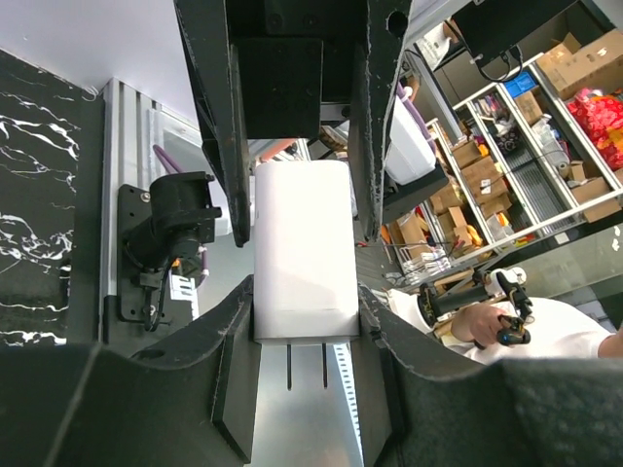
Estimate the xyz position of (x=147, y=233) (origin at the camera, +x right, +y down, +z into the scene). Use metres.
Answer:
(-0.203, -0.005, 0.465)

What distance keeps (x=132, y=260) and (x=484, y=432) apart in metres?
0.502

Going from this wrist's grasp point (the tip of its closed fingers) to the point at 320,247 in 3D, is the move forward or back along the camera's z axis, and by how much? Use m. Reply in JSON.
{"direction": "back", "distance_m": 0.036}

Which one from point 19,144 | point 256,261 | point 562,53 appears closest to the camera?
point 256,261

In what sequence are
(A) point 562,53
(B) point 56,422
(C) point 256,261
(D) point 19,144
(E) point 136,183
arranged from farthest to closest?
1. (A) point 562,53
2. (E) point 136,183
3. (D) point 19,144
4. (C) point 256,261
5. (B) point 56,422

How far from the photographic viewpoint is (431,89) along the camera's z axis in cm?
84.3

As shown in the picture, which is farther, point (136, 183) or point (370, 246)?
point (370, 246)

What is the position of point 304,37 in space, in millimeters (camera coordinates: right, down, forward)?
(-4, -86, 162)

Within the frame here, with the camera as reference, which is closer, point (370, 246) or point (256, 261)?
point (256, 261)

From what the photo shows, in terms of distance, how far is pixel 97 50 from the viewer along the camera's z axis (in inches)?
22.64

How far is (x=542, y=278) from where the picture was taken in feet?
11.678

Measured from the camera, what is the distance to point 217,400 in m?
0.075

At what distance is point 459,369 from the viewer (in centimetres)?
6.4

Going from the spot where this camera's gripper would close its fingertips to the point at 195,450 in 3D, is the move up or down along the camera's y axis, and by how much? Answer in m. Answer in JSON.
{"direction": "down", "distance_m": 0.020}

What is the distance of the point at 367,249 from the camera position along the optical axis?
132.48 inches

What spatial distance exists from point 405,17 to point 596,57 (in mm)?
4232

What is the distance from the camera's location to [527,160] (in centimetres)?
358.1

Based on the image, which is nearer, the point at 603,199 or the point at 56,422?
the point at 56,422

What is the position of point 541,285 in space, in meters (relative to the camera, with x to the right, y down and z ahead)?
(2.172, 0.461, 3.572)

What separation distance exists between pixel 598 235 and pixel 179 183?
393.1 cm

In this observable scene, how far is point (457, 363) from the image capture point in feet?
0.222

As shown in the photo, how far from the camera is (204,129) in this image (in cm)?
17.7

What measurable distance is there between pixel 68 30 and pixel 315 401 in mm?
698

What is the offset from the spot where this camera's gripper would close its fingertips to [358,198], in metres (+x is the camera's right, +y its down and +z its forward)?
(0.020, -0.034, 0.001)

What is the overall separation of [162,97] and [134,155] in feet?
0.512

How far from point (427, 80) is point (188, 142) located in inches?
21.13

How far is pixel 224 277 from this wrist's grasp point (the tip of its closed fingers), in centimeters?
49.9
